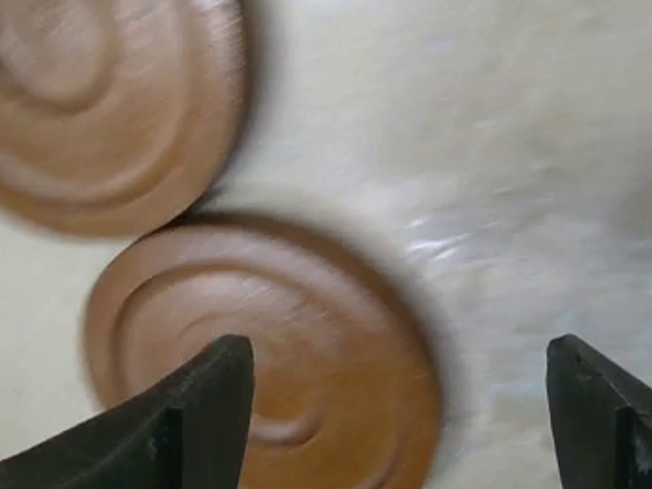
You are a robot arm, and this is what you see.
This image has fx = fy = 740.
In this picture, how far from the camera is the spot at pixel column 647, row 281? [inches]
7
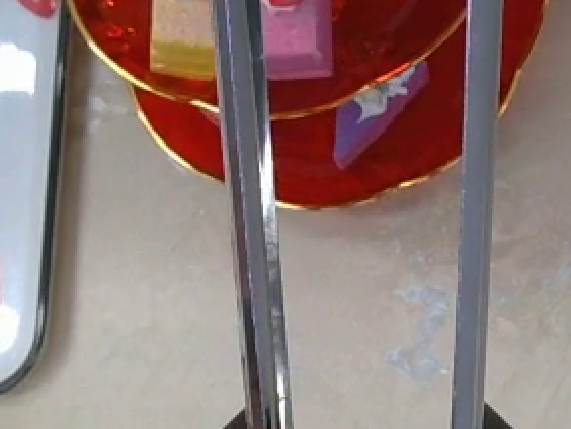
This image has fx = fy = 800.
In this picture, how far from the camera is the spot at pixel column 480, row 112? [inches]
5
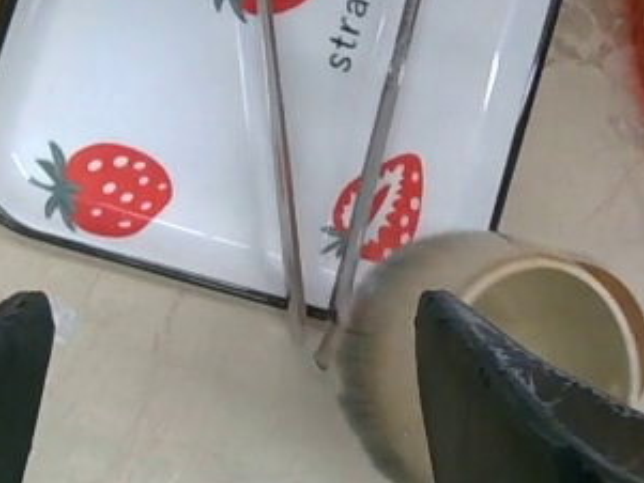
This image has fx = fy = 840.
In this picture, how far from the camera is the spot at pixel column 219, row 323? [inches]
16
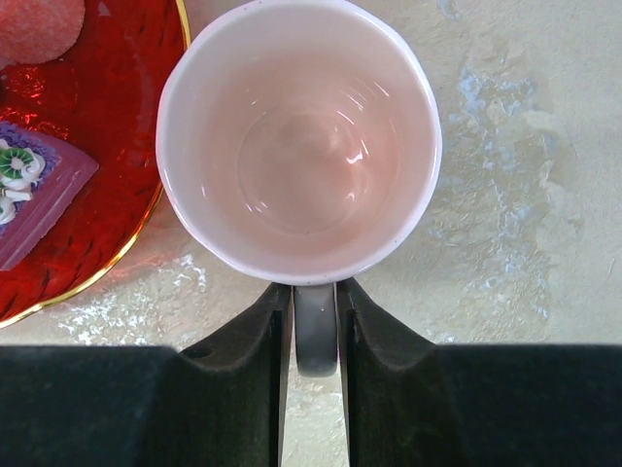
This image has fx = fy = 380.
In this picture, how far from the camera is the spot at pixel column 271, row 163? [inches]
6
